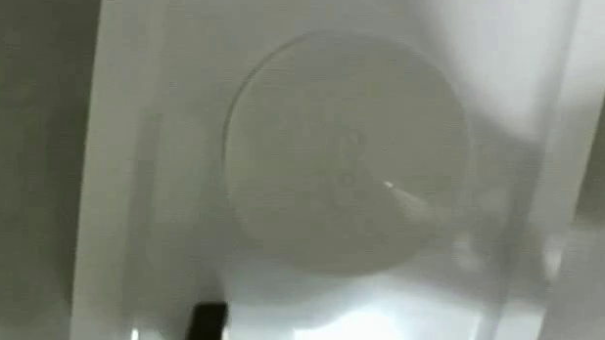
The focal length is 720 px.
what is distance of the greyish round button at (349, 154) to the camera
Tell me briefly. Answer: Looking through the camera, the greyish round button at (349, 154) is about 17.7 centimeters away.
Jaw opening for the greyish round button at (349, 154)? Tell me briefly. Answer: The physical width of the greyish round button at (349, 154) comes out to 6.3 centimeters.
